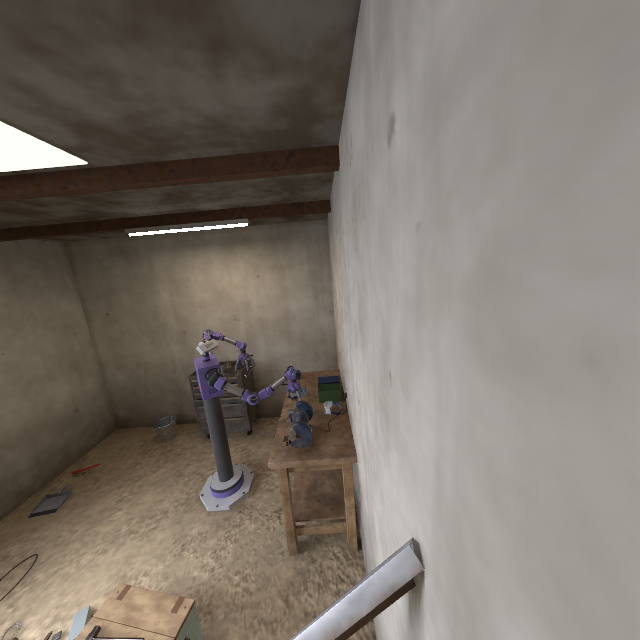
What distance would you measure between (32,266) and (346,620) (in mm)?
4312

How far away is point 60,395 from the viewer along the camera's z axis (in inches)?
117.64

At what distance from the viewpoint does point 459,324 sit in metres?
0.28

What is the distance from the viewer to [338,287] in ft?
6.99

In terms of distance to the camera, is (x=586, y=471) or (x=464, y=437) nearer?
(x=586, y=471)

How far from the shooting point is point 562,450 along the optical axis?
0.17m

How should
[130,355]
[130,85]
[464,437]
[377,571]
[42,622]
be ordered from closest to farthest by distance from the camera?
[464,437]
[377,571]
[130,85]
[42,622]
[130,355]

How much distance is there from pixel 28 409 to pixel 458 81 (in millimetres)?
4332

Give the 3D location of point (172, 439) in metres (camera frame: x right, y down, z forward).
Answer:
(-2.076, 1.682, 3.374)

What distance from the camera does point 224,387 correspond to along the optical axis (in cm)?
203.4

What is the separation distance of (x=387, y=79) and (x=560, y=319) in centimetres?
54.2

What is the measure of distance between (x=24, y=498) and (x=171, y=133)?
157.55 inches

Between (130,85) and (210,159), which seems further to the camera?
(210,159)

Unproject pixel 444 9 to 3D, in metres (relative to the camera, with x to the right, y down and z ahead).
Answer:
(0.135, -0.336, 0.259)

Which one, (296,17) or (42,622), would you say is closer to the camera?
(296,17)

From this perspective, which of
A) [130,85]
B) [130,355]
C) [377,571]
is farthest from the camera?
[130,355]

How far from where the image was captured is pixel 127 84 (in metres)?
0.78

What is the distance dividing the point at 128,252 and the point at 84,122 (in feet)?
9.15

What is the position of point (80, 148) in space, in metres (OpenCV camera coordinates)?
(-1.112, -0.797, 1.113)

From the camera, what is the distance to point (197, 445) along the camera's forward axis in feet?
10.55

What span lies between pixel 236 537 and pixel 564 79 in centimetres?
287.8

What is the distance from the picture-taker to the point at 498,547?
0.24 meters

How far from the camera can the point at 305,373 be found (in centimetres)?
307.5
